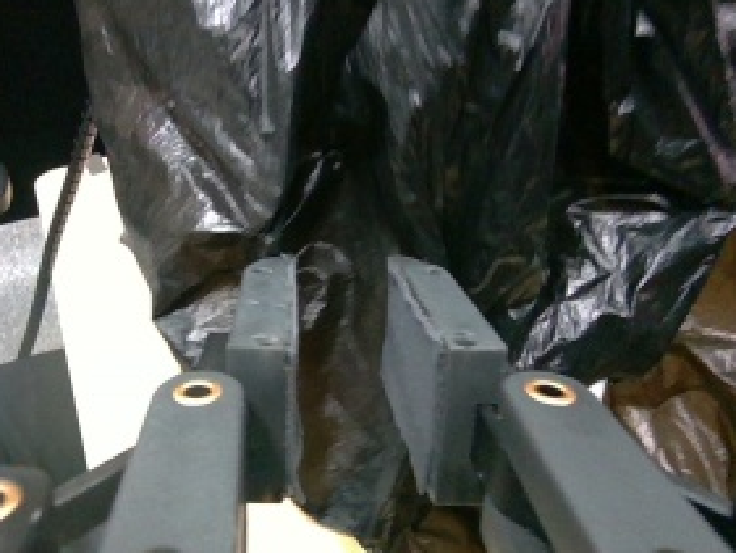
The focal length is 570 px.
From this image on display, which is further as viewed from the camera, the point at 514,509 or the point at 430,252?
the point at 430,252

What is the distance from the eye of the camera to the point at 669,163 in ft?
0.461

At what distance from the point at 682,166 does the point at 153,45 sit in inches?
5.03

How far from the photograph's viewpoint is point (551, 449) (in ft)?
0.209

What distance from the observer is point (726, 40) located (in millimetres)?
135

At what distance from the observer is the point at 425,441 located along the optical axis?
0.084 metres

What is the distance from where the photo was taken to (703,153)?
0.139m

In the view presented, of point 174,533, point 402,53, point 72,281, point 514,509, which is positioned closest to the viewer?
point 174,533

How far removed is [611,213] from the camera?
128 mm

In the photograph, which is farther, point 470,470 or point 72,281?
point 72,281

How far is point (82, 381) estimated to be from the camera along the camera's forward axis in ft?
1.207

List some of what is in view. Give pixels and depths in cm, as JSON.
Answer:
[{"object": "bag", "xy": [472, 121], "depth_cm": 10.1}]

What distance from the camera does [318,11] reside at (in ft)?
0.324

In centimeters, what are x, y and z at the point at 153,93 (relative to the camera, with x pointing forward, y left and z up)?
(13.8, 5.5, 4.7)

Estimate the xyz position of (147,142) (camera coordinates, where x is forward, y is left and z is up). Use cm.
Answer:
(14.0, 5.7, 3.5)

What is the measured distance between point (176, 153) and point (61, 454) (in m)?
0.389

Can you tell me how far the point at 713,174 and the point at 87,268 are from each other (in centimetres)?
44.9
